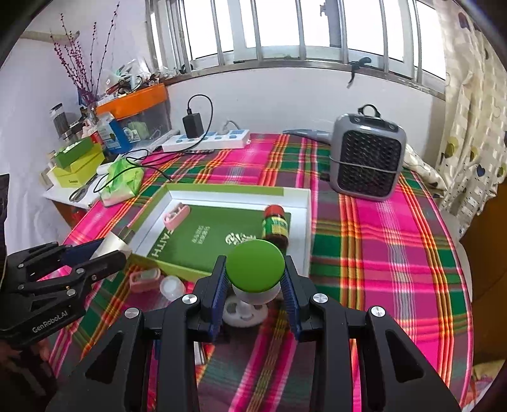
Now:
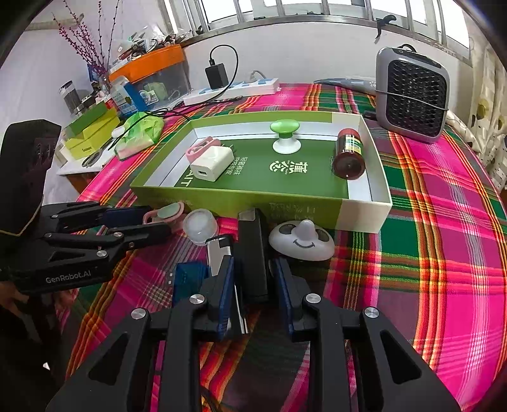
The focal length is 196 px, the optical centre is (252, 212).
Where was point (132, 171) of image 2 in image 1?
[117, 222]
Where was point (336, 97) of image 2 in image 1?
[300, 152]
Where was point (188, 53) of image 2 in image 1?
[171, 92]
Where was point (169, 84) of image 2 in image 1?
[151, 123]
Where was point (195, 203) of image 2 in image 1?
[168, 271]
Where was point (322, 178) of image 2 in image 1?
hidden
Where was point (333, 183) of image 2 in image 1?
hidden
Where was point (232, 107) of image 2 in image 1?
[203, 163]
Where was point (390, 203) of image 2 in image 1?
hidden
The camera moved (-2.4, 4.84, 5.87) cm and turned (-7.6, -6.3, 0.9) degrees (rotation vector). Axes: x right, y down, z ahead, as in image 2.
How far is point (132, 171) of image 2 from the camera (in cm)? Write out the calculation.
Same point in image 1: (117, 222)
Lens distortion: too large to triangulate
Estimated depth ≈ 27.7 cm
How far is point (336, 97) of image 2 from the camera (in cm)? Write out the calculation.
Same point in image 1: (300, 152)
Lens distortion: too large to triangulate
Estimated depth ≈ 32.9 cm
